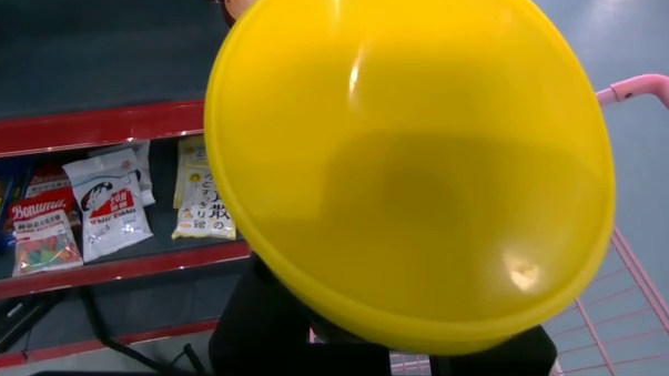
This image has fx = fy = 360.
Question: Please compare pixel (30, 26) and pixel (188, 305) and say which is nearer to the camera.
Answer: pixel (30, 26)

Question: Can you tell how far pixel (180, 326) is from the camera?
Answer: approximately 42.2 inches

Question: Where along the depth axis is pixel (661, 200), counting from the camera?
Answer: approximately 60.0 inches

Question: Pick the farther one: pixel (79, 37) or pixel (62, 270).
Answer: pixel (62, 270)

